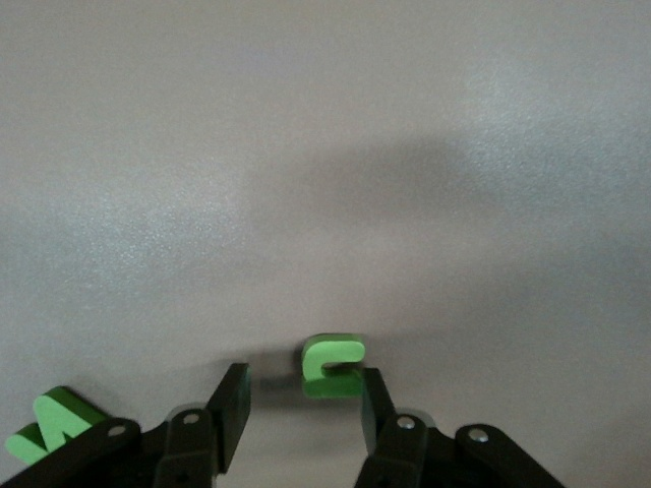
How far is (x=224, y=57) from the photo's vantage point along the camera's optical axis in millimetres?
146

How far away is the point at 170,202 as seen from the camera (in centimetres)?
15.2

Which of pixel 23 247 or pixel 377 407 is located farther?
pixel 23 247

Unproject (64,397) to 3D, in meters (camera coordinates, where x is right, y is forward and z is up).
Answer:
(-0.106, 0.157, -0.060)

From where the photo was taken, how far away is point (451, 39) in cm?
14.5

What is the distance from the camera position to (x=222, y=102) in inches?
5.82

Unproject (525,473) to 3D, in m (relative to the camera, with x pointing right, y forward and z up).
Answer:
(0.047, 0.092, -0.053)

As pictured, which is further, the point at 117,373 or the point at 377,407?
the point at 117,373

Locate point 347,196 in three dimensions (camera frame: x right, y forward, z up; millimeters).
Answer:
(7, 152, 20)

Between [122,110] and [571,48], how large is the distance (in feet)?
0.557

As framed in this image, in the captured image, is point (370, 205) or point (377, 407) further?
point (370, 205)

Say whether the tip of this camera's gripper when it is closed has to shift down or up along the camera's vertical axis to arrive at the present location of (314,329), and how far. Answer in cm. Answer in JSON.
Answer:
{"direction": "up", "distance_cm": 3.0}

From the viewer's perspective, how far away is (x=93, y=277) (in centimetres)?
15.6

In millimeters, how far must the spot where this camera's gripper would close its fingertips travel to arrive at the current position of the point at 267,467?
34

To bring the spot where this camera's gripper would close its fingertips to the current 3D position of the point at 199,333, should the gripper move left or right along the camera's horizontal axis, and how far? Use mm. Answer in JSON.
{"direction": "left", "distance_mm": 41}

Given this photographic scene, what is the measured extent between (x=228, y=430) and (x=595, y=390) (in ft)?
0.480

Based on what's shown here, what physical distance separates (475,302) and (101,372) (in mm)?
155

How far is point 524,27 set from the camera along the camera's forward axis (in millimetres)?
145

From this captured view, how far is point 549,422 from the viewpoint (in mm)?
162

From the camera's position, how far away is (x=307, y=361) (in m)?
0.152

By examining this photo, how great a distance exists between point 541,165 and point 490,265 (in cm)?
4.3

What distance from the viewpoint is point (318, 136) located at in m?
0.149

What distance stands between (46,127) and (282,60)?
9.4cm

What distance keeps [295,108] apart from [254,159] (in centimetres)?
2.4

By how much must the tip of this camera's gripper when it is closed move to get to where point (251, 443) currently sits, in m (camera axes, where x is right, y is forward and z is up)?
(-0.022, -0.001, -0.019)
